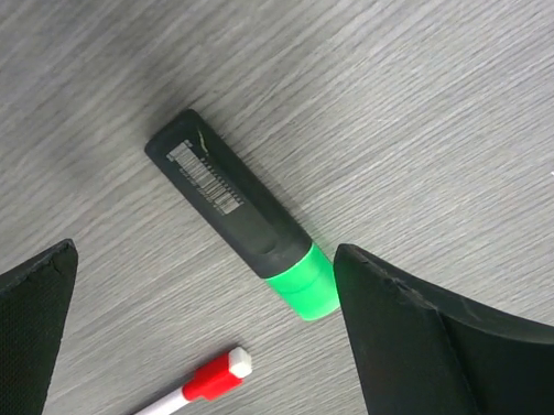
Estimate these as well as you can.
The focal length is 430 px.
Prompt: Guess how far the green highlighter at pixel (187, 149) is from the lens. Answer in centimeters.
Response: 15.6 centimeters from the camera.

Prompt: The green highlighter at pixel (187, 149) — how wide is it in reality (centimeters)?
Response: 2.5 centimeters wide.

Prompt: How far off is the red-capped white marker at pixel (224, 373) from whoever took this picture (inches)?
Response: That's 8.4 inches.

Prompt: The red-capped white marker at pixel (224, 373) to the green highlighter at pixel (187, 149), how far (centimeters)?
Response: ~12.0 centimeters

